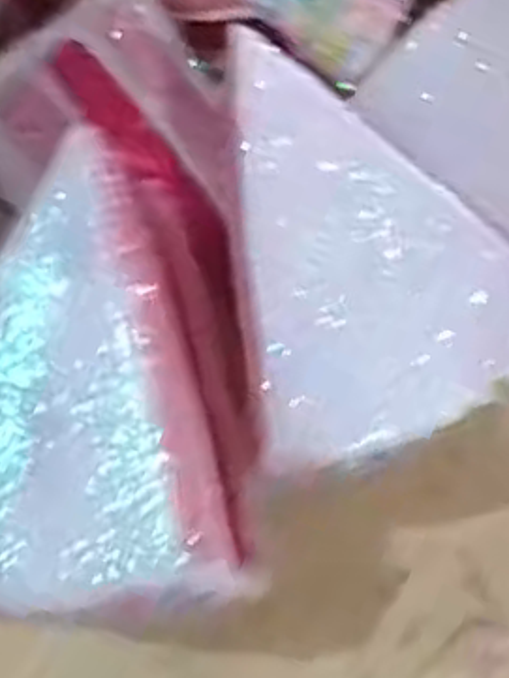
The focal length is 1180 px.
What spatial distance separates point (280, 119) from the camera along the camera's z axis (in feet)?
0.758

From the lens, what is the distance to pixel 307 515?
26.3 centimetres

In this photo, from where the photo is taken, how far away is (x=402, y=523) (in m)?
0.263

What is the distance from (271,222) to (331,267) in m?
0.015

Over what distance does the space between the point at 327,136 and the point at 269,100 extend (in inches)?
0.53

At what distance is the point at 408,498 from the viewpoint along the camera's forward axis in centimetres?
26.6

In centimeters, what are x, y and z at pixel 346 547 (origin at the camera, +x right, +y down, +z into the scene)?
(2.0, 4.5, 26.0)

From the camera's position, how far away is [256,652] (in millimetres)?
249

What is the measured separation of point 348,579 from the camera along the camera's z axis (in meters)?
0.257

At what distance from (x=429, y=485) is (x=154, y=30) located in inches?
4.86

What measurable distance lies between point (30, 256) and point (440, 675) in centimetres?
11.8

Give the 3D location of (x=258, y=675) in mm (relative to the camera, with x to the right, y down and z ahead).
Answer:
(1, 68, 247)

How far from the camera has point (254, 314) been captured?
226 millimetres

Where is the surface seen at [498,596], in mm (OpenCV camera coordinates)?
(52, 54, 252)

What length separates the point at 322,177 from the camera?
231mm

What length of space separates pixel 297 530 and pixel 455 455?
4.0 cm

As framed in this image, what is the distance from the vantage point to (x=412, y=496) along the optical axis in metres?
0.266
